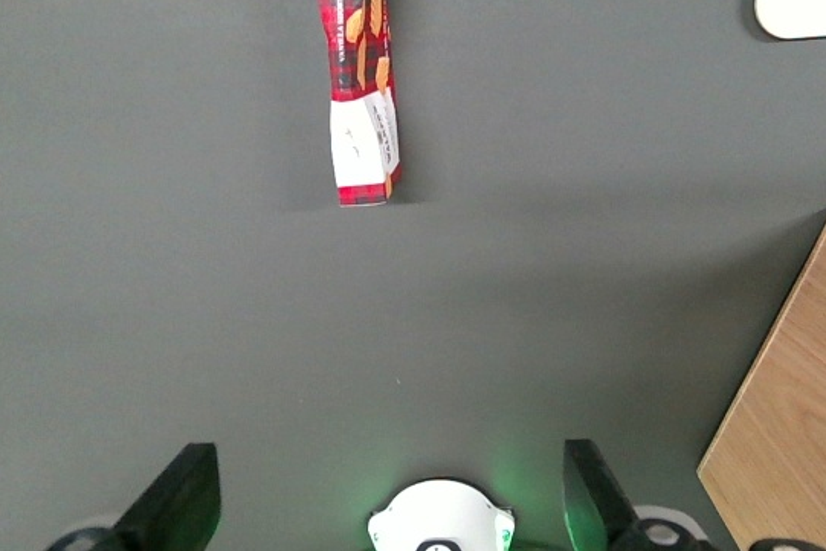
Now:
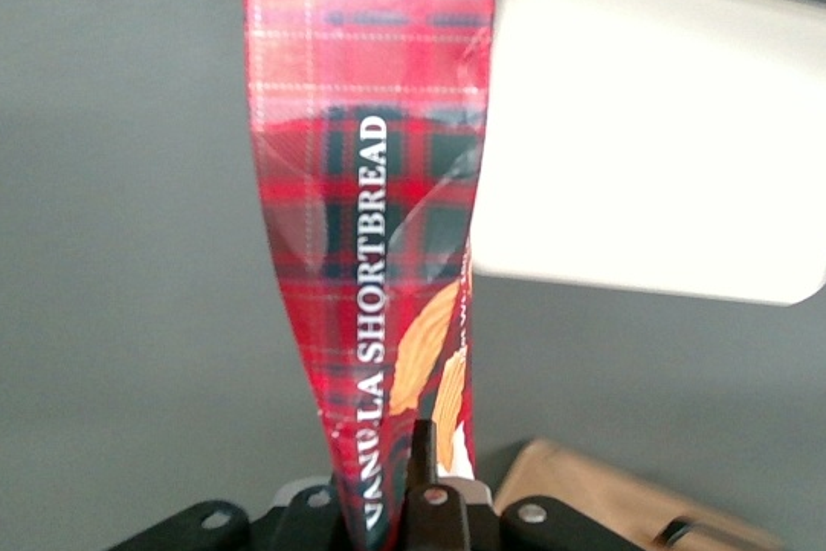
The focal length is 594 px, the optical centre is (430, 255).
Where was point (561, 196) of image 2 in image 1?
out of view
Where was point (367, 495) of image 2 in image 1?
moved
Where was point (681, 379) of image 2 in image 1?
out of view
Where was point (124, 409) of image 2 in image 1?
[480, 213]
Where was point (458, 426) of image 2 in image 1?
moved
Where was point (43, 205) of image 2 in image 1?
[407, 47]
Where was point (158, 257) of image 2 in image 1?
[496, 76]
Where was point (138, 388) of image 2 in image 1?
[489, 194]
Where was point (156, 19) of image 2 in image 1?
out of view
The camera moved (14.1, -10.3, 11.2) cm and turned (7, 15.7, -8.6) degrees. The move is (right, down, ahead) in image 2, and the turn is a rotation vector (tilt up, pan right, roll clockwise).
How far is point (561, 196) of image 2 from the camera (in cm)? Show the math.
Match in image 1: out of view, so can't triangulate
Estimated depth ≈ 51.7 cm
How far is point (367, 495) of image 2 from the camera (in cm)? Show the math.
Match in image 1: it moved, so can't triangulate
Estimated depth ≈ 10.2 cm
